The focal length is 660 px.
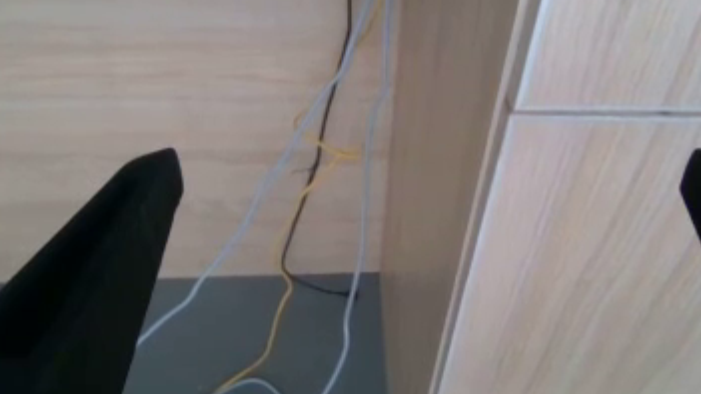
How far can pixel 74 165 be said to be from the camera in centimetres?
110.8

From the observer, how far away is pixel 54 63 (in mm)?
970

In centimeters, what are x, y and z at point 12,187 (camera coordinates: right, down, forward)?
(-54.9, -1.4, 114.6)

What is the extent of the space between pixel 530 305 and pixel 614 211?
117 mm

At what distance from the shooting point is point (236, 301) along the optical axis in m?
1.269

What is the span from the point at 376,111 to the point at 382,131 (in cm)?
3.8

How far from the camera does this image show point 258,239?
1228 millimetres

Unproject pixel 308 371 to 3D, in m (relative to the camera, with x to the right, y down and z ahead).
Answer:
(-0.068, 0.306, 1.179)

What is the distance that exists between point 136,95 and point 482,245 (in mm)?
688

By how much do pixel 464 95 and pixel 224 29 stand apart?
0.530 meters

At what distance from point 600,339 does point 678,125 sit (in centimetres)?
23.7

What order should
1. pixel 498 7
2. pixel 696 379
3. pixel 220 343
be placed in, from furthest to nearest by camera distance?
pixel 220 343 → pixel 696 379 → pixel 498 7

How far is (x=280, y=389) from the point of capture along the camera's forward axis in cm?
116.0

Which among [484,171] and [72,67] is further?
[72,67]

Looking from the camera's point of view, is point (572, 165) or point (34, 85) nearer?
point (572, 165)

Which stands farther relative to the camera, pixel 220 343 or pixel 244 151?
pixel 220 343

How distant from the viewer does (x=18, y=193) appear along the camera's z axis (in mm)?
1158

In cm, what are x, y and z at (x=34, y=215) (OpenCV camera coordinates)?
(-53.6, 3.3, 119.4)

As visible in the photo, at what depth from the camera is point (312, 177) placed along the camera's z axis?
1119mm

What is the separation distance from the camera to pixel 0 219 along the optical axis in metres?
1.205

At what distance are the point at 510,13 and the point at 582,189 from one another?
0.449ft

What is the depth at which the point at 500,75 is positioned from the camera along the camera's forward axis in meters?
0.383

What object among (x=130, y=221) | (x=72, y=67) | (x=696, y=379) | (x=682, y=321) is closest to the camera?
(x=130, y=221)
